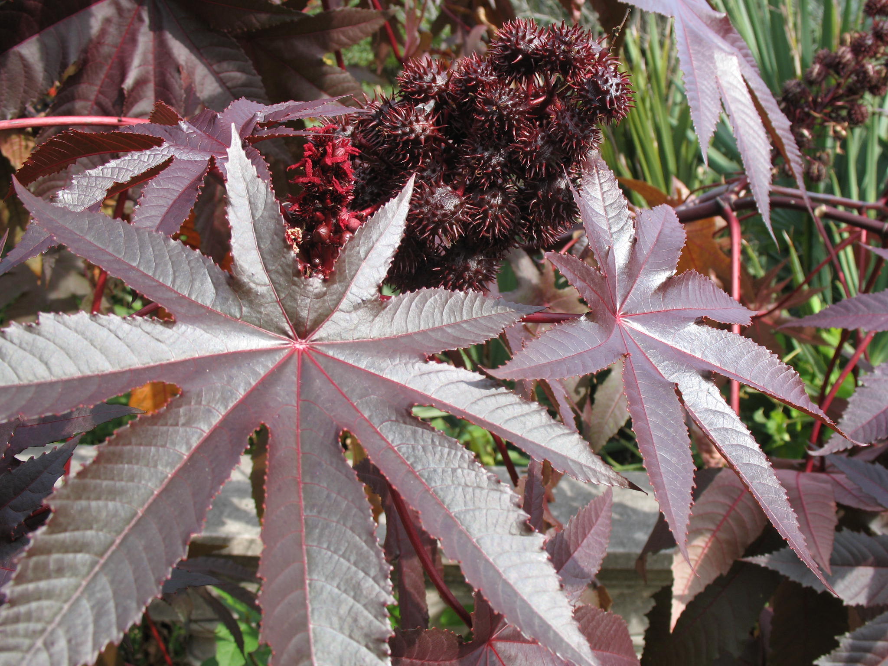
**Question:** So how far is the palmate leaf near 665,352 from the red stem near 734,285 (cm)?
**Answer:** 10

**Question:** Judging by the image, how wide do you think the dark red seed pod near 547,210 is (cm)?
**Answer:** 3

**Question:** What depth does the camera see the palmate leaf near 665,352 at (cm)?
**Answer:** 27

